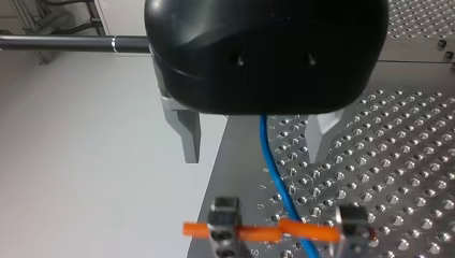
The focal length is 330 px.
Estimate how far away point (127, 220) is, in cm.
107.0
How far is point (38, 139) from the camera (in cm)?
141.5
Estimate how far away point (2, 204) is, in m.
1.136
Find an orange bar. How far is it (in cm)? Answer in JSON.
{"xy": [314, 232], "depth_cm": 6.8}
